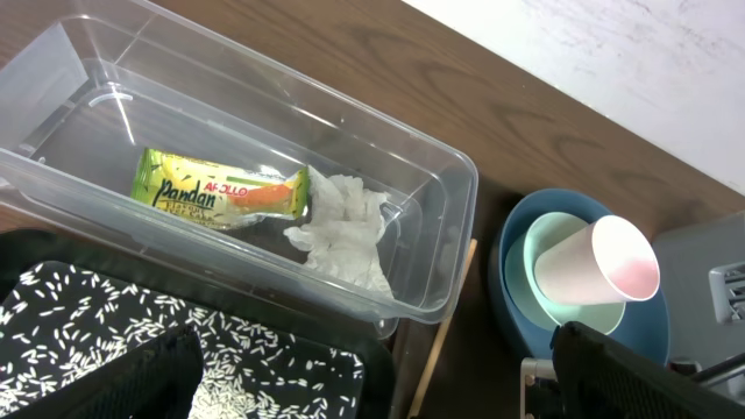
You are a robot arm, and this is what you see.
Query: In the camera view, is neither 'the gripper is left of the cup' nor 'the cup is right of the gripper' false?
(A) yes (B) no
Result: A
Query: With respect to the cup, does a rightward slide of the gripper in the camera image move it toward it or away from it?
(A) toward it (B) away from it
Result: A
